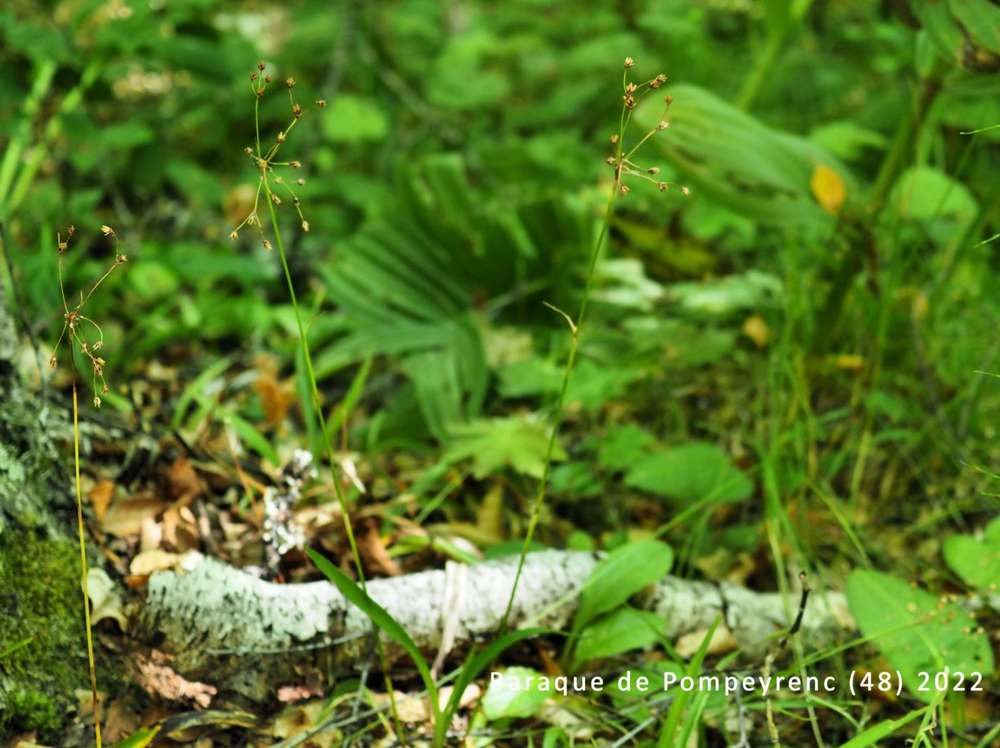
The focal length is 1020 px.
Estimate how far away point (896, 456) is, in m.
0.692
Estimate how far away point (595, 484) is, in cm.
67.5
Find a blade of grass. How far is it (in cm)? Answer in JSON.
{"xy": [380, 622], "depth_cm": 45.1}
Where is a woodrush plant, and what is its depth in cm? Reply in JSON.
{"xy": [254, 220], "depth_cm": 41.4}
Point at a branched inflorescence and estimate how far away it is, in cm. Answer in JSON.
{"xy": [271, 156], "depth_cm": 43.1}
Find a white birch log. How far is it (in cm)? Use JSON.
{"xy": [340, 636], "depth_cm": 50.7}
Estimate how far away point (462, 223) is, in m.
0.843
